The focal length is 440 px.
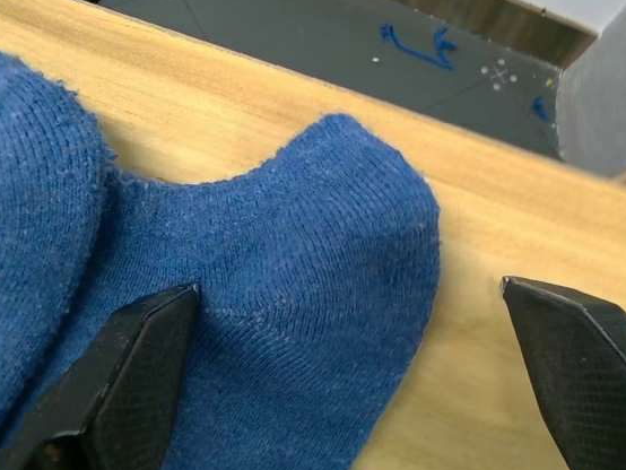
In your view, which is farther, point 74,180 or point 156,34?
point 156,34

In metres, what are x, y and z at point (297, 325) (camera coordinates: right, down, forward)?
(-0.003, 0.019, 0.093)

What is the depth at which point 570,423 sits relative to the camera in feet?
0.252

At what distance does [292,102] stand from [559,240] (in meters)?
0.083

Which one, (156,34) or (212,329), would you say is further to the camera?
(156,34)

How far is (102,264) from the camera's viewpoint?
0.339 feet

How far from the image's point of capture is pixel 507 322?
4.36 inches

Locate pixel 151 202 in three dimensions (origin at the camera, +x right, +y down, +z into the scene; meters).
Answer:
(-0.040, -0.008, 0.108)

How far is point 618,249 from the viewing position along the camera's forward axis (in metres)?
0.118

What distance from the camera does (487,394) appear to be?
0.107 m

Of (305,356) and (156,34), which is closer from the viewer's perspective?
(305,356)

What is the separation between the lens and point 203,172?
4.77 inches

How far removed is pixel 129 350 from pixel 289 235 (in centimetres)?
4.2

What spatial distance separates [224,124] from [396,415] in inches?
3.54

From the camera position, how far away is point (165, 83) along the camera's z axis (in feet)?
0.427

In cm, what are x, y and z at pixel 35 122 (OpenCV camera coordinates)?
(-6.0, -2.4, 9.5)

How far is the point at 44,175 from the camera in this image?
0.092m

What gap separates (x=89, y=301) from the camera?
101 mm

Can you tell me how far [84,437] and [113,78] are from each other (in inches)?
4.22

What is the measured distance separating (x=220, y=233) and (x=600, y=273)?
0.325 ft

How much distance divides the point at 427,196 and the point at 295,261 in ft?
0.105
